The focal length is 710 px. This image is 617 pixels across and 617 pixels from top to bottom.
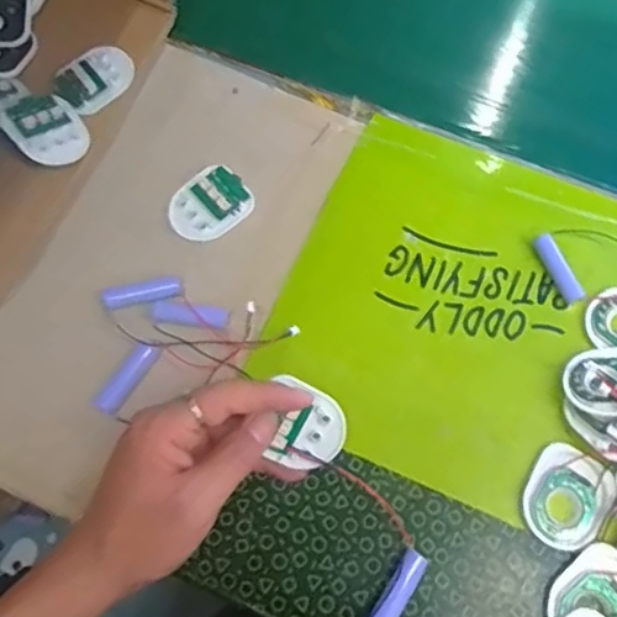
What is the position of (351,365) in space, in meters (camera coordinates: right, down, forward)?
(0.029, 0.037, 0.473)

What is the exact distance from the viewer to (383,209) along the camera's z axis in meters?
0.50

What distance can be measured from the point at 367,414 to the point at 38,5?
407 millimetres

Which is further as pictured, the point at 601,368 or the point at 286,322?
the point at 286,322

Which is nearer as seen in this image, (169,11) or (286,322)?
(286,322)

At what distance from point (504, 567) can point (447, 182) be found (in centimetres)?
25.7

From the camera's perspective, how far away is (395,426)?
46.0 cm

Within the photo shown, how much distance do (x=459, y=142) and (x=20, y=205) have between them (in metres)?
0.32

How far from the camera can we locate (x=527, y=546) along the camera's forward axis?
430mm

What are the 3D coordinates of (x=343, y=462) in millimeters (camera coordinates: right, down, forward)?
(23, 95, 454)

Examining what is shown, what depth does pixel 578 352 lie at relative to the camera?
458 mm

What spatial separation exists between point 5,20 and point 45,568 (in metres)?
0.40

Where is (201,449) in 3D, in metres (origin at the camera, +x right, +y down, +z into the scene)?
(-0.059, 0.079, 0.420)

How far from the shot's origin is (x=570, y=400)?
43.9 centimetres

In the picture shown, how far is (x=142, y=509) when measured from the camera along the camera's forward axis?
38.7 cm

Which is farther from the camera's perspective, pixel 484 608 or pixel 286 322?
pixel 286 322

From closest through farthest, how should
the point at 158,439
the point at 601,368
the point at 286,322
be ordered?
1. the point at 158,439
2. the point at 601,368
3. the point at 286,322

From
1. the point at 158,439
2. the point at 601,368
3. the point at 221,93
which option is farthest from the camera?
the point at 221,93

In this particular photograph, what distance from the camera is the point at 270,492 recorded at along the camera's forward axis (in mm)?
456

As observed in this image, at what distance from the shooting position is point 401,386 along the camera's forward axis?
1.537 feet

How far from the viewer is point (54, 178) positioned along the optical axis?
537mm

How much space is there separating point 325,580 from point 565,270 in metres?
0.25

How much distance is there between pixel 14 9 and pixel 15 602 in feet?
1.36
